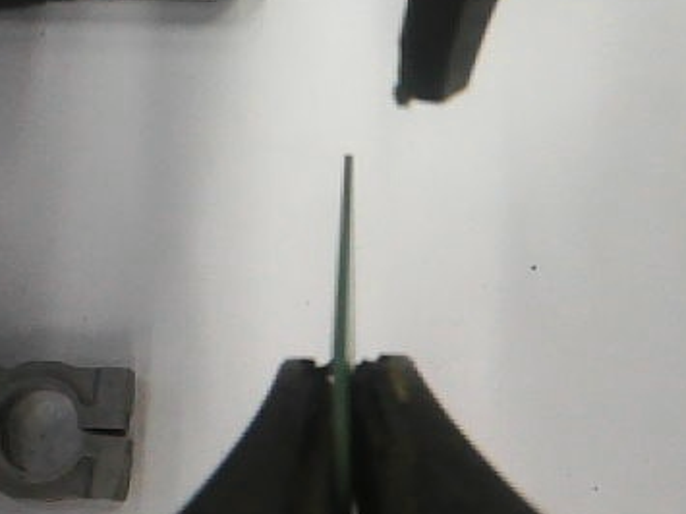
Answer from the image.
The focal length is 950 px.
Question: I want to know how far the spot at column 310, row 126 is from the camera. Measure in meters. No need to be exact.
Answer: 0.33

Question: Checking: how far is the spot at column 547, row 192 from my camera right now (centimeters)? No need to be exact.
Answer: 33

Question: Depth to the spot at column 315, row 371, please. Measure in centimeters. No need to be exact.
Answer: 11

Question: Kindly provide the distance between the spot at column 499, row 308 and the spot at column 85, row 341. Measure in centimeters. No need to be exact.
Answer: 13

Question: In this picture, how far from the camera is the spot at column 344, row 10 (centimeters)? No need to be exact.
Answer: 34

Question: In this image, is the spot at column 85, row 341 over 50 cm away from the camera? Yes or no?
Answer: No

